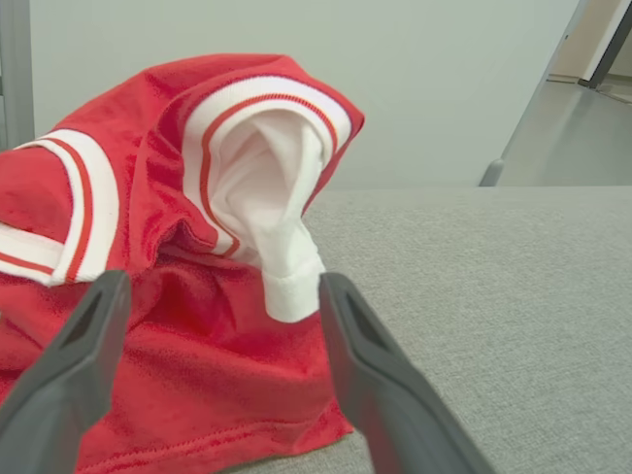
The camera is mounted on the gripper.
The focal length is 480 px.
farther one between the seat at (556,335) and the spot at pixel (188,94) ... The seat at (556,335).
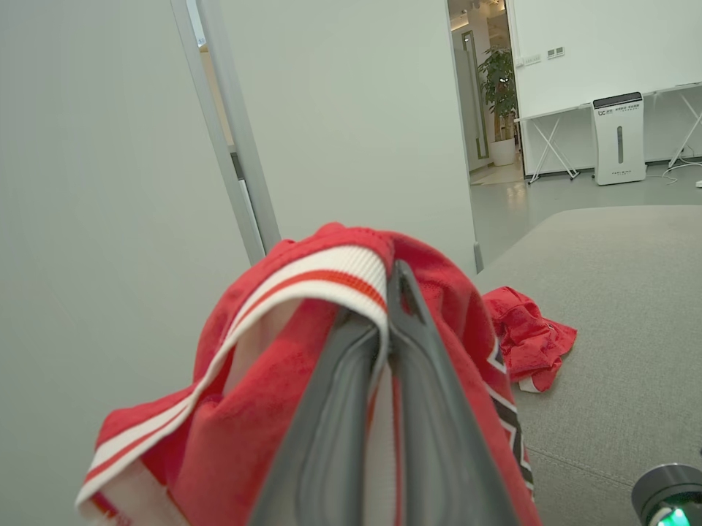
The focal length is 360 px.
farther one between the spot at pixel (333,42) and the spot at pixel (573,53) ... The spot at pixel (573,53).
